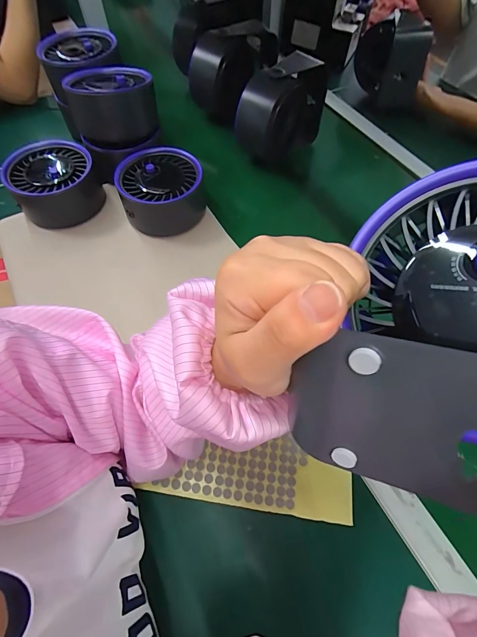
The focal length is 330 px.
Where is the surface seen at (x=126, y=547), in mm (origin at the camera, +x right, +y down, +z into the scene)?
(-86, 175, 252)

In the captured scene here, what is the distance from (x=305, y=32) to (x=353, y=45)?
13.2cm

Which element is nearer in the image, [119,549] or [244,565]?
[119,549]

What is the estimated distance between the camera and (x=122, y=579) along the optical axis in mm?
232

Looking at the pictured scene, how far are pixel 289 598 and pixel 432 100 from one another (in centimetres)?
96.1

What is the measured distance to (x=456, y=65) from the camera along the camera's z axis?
2.841 ft

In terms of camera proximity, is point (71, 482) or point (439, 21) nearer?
point (71, 482)

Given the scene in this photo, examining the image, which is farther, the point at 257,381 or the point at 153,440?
the point at 153,440

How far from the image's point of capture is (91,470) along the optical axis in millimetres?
253

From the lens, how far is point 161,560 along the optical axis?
0.34m

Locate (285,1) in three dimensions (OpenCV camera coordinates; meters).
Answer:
(0.119, -0.798, 0.831)

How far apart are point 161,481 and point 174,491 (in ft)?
0.06

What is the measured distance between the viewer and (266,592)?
12.84 inches

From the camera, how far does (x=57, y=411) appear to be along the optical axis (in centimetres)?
24.8

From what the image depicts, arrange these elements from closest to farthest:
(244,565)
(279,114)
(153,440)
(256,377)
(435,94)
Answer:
(256,377), (153,440), (244,565), (279,114), (435,94)

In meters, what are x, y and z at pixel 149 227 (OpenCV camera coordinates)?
(-0.151, -0.154, 0.557)

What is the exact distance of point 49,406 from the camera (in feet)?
0.80

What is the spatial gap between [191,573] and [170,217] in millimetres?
470

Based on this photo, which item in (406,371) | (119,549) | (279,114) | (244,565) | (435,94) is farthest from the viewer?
(435,94)

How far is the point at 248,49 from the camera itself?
679mm

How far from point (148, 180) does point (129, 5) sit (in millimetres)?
1210

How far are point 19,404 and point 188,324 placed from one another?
0.12 metres

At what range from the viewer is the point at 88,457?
0.26m
